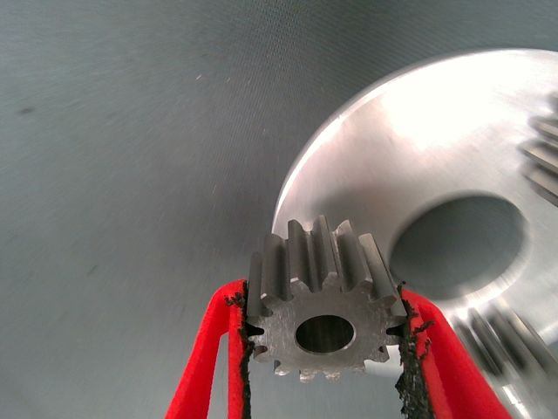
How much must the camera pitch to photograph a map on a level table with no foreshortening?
29°.
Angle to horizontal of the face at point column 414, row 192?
2°.
